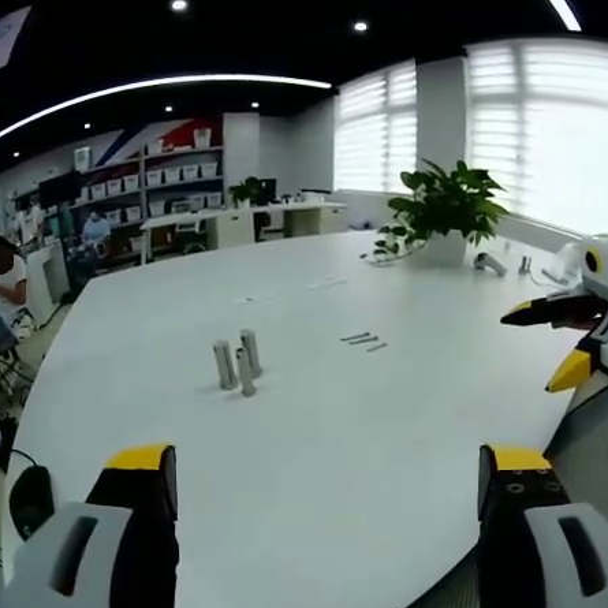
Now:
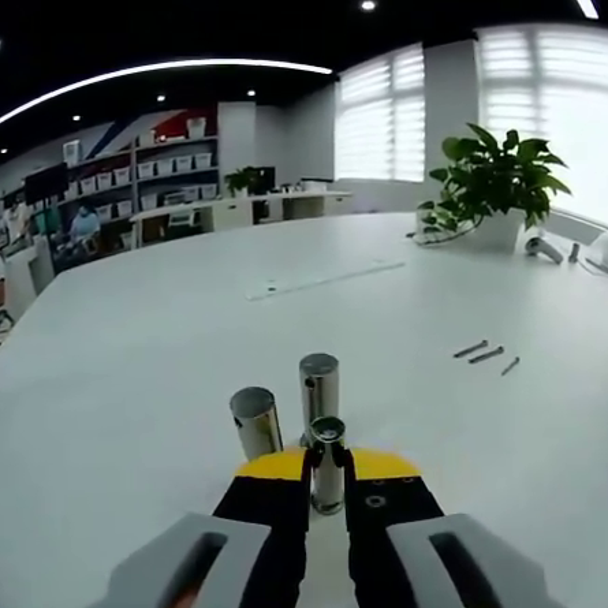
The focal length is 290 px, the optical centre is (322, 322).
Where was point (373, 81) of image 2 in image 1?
[370, 96]
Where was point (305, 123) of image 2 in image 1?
[306, 135]
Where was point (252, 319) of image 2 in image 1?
[233, 317]
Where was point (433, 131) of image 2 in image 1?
[424, 146]
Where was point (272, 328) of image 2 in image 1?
[244, 323]
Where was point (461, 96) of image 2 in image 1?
[450, 111]
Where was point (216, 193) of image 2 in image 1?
[221, 202]
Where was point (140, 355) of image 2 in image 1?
[168, 336]
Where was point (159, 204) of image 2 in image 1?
[166, 211]
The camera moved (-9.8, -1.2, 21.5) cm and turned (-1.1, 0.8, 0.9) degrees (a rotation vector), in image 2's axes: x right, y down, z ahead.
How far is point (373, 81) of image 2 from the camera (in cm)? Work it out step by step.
Match in image 1: (370, 96)
Lens distortion: too large to triangulate
Depth ≈ 276.3 cm
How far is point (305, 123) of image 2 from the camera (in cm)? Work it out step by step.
Match in image 1: (306, 135)
Lens distortion: too large to triangulate
Depth ≈ 418.2 cm
